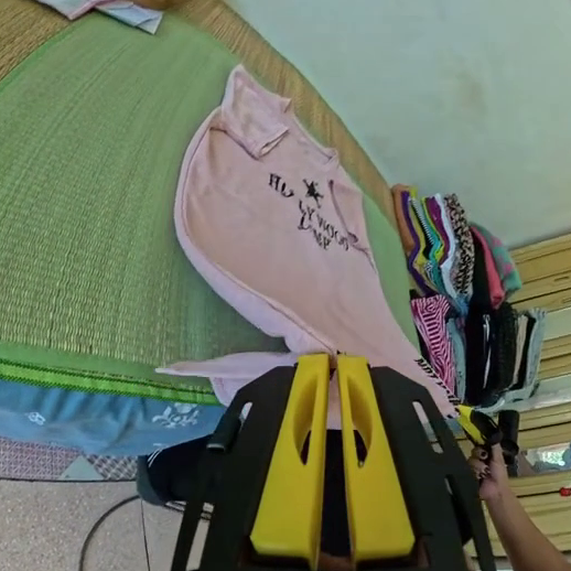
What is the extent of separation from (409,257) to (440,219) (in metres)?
0.228

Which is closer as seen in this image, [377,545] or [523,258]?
[377,545]

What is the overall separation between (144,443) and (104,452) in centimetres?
7.6

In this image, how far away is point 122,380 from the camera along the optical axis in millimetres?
294

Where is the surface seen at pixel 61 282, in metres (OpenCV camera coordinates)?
(-0.232, -0.017, 0.286)

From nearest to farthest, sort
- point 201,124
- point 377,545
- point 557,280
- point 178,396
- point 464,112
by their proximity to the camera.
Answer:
point 377,545 → point 178,396 → point 201,124 → point 464,112 → point 557,280

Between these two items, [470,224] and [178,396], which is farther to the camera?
[470,224]

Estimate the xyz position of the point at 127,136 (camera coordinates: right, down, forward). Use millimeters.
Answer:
(-231, -227, 414)

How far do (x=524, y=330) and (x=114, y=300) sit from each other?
5.759 ft

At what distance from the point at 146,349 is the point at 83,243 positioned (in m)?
0.142

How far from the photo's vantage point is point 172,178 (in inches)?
18.08

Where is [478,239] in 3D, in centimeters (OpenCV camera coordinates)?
(106.9, -31.4, 156.9)

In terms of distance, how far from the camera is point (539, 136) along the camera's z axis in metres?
1.095

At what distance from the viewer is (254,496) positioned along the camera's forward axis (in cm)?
6.2

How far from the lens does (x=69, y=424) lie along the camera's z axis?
0.291 meters

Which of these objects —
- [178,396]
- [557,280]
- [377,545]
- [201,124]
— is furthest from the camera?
[557,280]

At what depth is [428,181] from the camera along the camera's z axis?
1.484 metres

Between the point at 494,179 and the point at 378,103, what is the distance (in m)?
0.762

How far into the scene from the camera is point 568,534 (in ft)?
2.898

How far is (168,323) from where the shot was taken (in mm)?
368

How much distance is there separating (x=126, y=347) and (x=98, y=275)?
0.087 m

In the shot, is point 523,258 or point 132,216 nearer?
point 132,216

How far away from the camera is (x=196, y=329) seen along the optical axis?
396mm
